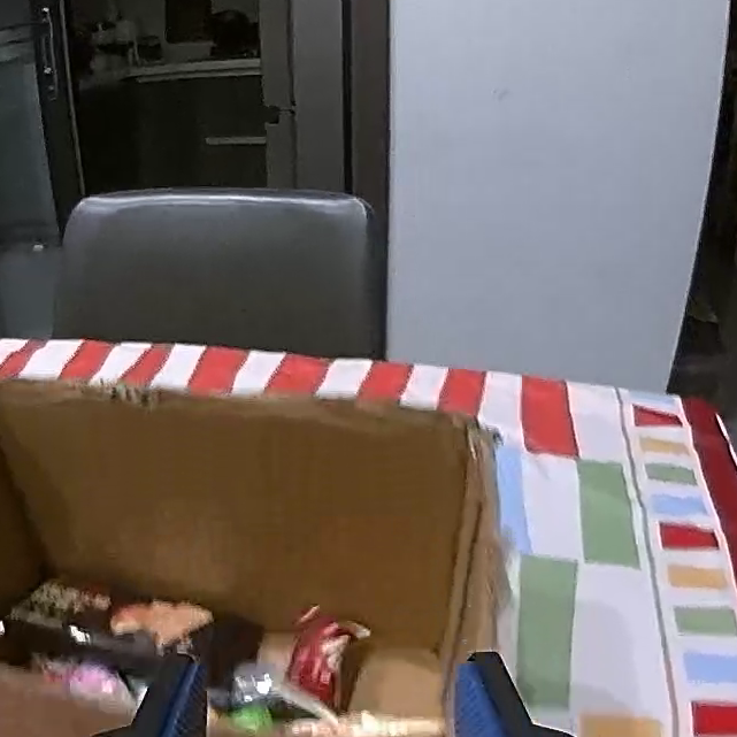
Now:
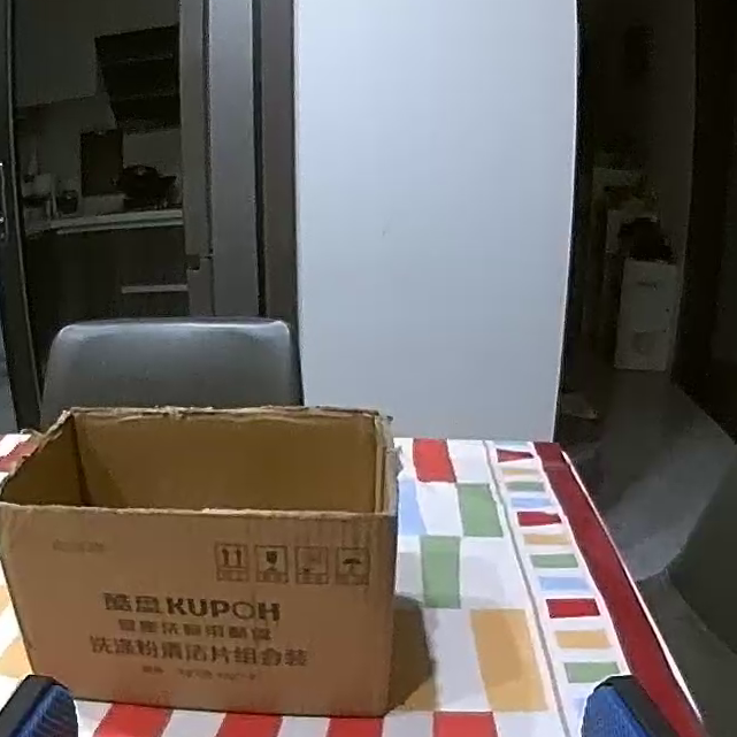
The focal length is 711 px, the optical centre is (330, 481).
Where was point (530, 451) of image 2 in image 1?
[677, 413]
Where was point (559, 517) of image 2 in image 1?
[715, 538]
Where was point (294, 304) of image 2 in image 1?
[386, 167]
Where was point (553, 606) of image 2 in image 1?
[700, 714]
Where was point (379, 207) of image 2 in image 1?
[491, 64]
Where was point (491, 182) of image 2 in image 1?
[627, 47]
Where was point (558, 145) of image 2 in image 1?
[707, 14]
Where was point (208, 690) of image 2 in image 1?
out of view
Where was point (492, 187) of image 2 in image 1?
[628, 54]
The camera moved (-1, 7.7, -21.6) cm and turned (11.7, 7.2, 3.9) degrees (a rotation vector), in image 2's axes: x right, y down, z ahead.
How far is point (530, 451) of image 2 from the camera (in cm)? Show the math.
In image 1: (677, 413)
Lens distortion: too large to triangulate
Depth: about 80.2 cm
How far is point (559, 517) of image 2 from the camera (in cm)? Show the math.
In image 1: (715, 538)
Lens distortion: too large to triangulate
Depth: about 65.8 cm
